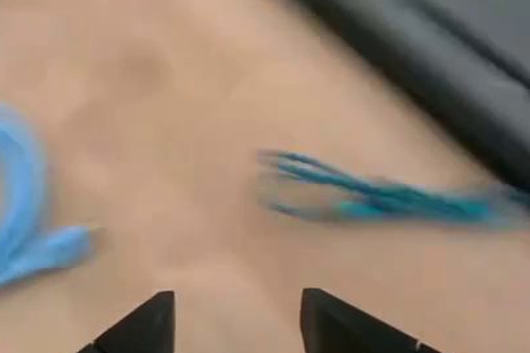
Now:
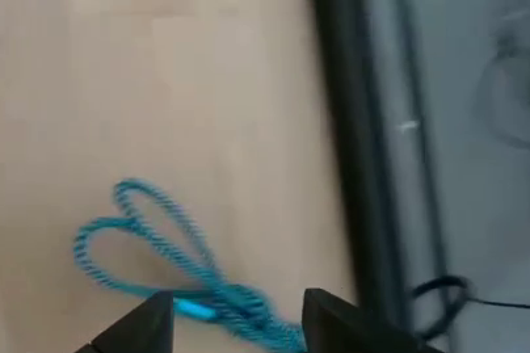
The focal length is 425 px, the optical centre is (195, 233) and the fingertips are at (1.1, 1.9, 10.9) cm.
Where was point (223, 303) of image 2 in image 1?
[370, 192]
